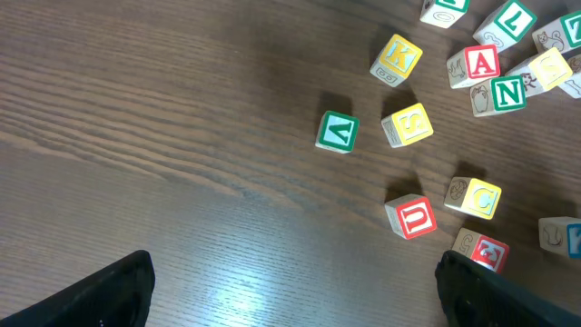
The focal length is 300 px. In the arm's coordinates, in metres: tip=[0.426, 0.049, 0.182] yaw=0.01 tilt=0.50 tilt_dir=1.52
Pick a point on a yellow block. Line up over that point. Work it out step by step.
Yellow block: at (400, 55)
Going straight down, the gripper lands at: (284, 208)
Error right in the image ≈ 0.099 m
Error up in the image ≈ 0.137 m
Image right, in the arm's axes = (cos(yaw), sin(yaw)) = (cos(0.01), sin(0.01)) = (1.000, 0.010)
Image up, in the arm's axes = (-sin(yaw), cos(yaw)) = (-0.010, 1.000)
Move = error right × image right + error up × image up = 0.099 × (1.000, 0.010) + 0.137 × (-0.010, 1.000) = (0.098, 0.138) m
Target = tip + move = (0.426, 0.049) + (0.098, 0.138) = (0.524, 0.187) m
Length of the move = √(0.098² + 0.138²) = 0.169 m
Lined up before moving (within 0.02 m)? 0.169 ≥ 0.02, so no
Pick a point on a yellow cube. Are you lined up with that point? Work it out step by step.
Yellow cube: at (406, 125)
Going straight down, the gripper lands at: (284, 208)
Error right in the image ≈ 0.105 m
Error up in the image ≈ 0.076 m
Image right, in the arm's axes = (cos(yaw), sin(yaw)) = (cos(0.01), sin(0.01)) = (1.000, 0.010)
Image up, in the arm's axes = (-sin(yaw), cos(yaw)) = (-0.010, 1.000)
Move = error right × image right + error up × image up = 0.105 × (1.000, 0.010) + 0.076 × (-0.010, 1.000) = (0.104, 0.077) m
Target = tip + move = (0.426, 0.049) + (0.104, 0.077) = (0.530, 0.126) m
Length of the move = √(0.104² + 0.077²) = 0.129 m
Lined up (within 0.02 m)? 0.129 ≥ 0.02, so no
